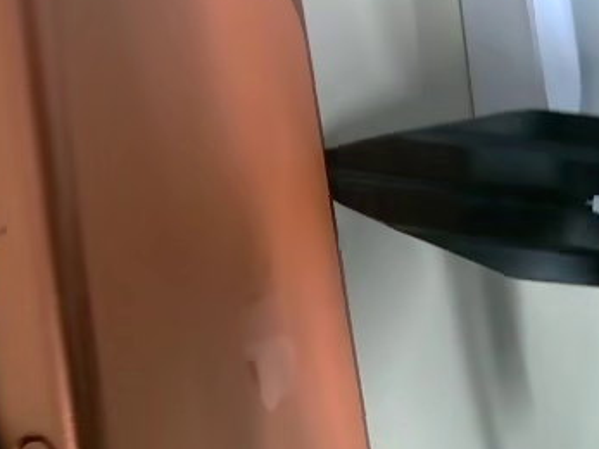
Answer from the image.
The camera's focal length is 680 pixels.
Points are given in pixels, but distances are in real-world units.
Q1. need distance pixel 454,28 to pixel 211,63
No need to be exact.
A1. About 12 cm.

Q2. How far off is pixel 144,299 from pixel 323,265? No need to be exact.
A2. About 5 cm.

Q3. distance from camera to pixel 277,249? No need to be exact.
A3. About 10 cm.

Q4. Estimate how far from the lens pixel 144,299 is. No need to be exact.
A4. About 7 cm.

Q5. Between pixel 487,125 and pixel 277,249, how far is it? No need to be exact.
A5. About 5 cm.

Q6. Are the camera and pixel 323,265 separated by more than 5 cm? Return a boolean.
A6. True

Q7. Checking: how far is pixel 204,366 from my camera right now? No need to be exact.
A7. About 8 cm.

